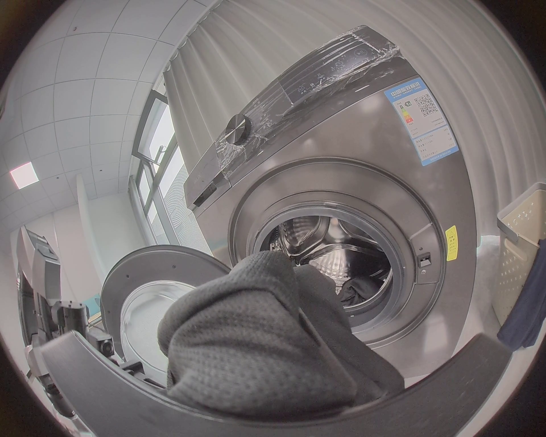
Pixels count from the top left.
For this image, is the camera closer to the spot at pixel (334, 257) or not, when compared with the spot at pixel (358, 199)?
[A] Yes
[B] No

[B] No

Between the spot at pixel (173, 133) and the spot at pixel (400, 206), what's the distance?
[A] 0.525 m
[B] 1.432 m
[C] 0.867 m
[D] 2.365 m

[D] 2.365 m

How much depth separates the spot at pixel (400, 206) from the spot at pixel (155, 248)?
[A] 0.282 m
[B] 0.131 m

[B] 0.131 m

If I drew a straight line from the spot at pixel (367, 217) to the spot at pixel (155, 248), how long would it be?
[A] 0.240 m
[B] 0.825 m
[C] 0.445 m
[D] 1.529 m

[C] 0.445 m

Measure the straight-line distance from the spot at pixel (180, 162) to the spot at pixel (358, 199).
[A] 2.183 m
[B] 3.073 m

[A] 2.183 m

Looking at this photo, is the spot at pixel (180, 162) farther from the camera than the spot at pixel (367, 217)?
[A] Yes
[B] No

[A] Yes

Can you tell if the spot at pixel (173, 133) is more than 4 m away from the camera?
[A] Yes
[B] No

[B] No

